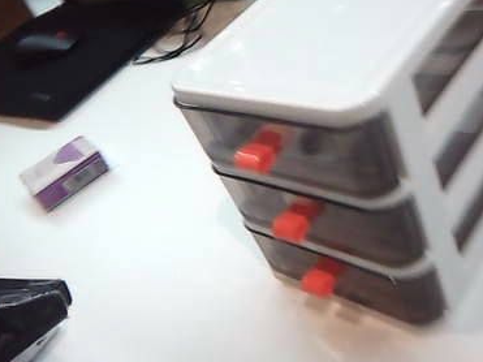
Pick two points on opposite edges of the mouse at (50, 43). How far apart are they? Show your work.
Real size ≈ 10.1 cm
Opposite edges: (15, 53), (78, 36)
Apparent size = sqrt((78 - 15)^2 + (53 - 36)^2) = 65 px
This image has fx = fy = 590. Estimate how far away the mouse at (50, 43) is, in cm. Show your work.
Distance = focal length * real size / apparent size = 590 * 10.1 / 65 = 91.7 cm
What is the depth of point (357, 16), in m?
0.305
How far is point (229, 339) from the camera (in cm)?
38.2
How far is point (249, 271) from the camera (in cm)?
42.3
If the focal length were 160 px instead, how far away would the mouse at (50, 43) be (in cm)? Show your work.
Distance = focal length * real size / apparent size = 160 * 10.1 / 65 = 24.9 cm
